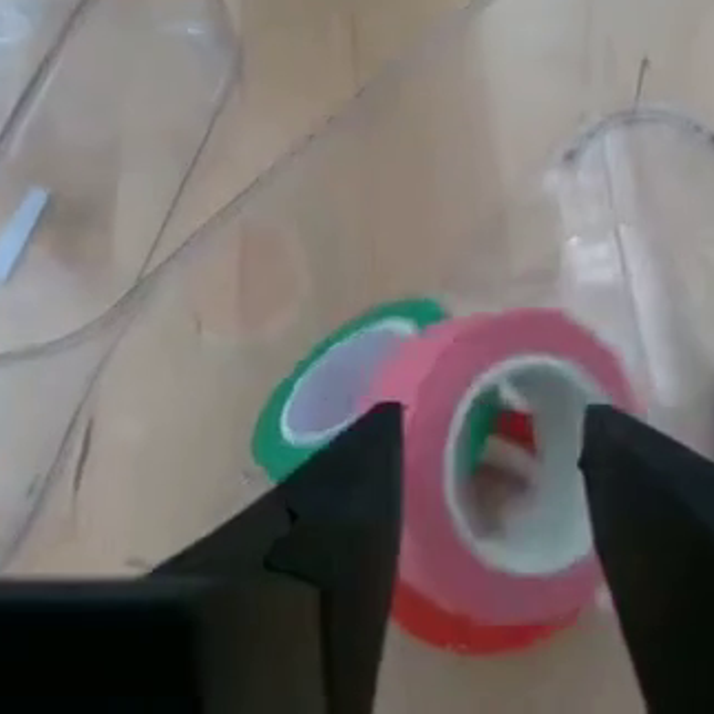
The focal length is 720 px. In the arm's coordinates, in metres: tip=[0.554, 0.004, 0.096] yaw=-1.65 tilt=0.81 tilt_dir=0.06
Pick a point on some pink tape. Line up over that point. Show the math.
Pink tape: pixel (516, 578)
Where the gripper would land: (521, 538)
Offset right in the image ≈ 0.000 m
Offset up in the image ≈ -0.017 m
Image right, in the arm's axes = (cos(yaw), sin(yaw)) = (cos(-1.65), sin(-1.65)) = (-0.079, -0.997)
Image up, in the arm's axes = (-sin(yaw), cos(yaw)) = (0.997, -0.079)
Move = offset right × image right + offset up × image up = 0.000 × (-0.079, -0.997) + (-0.017) × (0.997, -0.079) = (-0.017, 0.001) m
Target = tip + move = (0.554, 0.004) + (-0.017, 0.001) = (0.537, 0.005) m
Length of the move = √((-0.017)² + 0.001²) = 0.017 m
Lined up before the move (within 0.02 m)? 0.017 < 0.02, so yes
